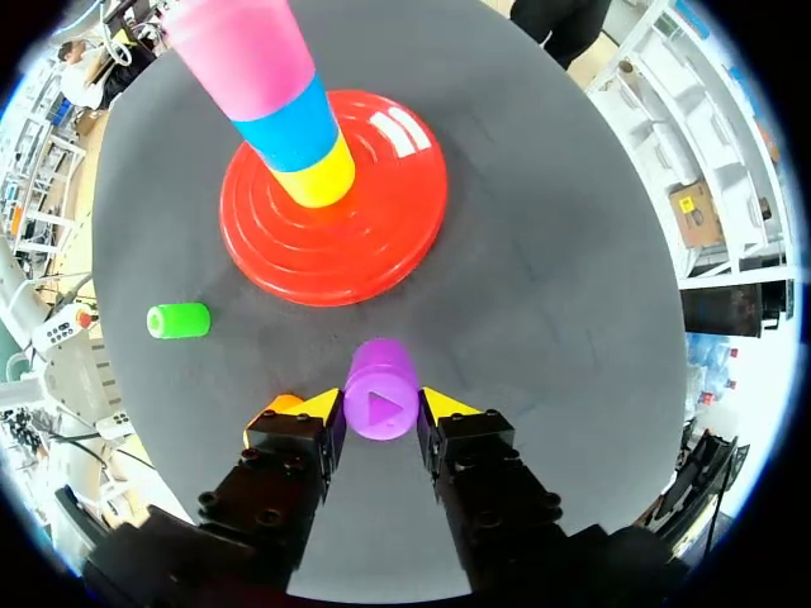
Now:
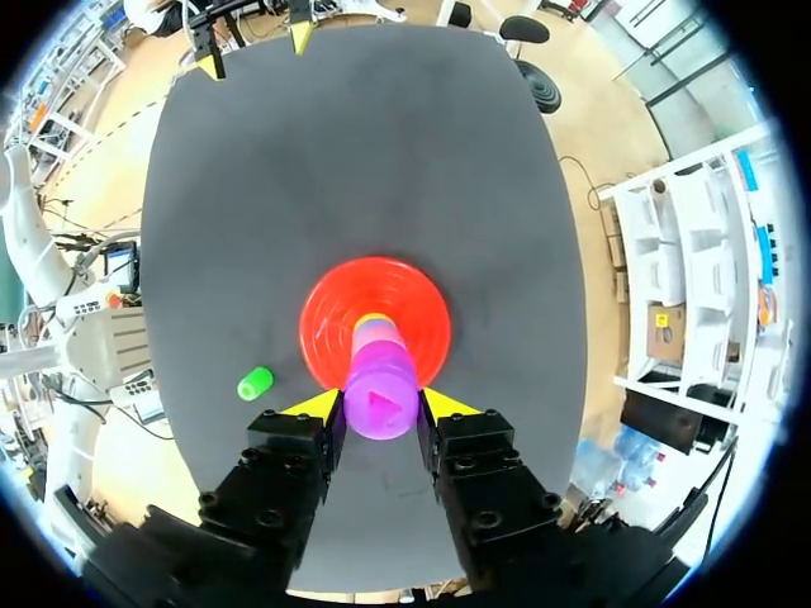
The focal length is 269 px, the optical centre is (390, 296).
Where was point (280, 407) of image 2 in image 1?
[224, 357]
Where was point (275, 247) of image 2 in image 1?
[197, 158]
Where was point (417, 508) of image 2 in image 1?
hidden
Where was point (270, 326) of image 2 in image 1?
[196, 241]
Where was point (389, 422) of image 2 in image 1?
moved
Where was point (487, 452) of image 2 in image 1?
on the gripper
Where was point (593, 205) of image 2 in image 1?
hidden
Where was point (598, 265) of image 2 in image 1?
hidden
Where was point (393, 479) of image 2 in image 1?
hidden
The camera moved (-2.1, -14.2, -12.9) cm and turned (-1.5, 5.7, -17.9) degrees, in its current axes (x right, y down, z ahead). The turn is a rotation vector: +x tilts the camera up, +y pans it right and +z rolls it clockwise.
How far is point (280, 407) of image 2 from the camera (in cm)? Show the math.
Match in image 1: (224, 357)
Lens distortion: too large to triangulate
Depth by eye ~ 30.0 cm
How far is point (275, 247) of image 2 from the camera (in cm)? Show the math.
Match in image 1: (197, 158)
Lens distortion: too large to triangulate
Depth by eye ~ 29.9 cm
